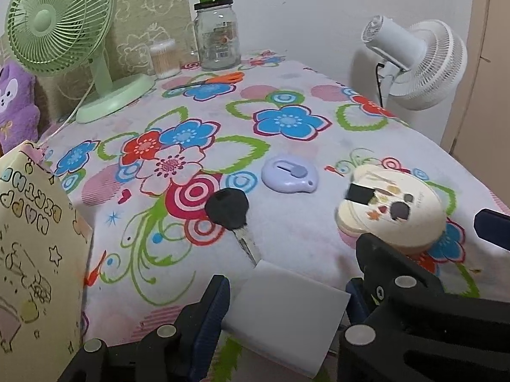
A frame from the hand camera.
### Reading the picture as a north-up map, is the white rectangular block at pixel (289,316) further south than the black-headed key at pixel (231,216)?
yes

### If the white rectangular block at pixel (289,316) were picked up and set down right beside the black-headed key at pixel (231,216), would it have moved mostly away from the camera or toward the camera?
away from the camera

